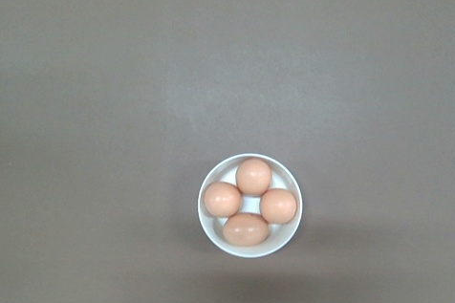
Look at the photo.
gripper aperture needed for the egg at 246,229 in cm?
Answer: Approximately 5.3 centimeters.
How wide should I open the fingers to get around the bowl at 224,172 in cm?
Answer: Around 12.0 centimeters, I'd say.
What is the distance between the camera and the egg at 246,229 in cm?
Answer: That's 43.1 centimeters.
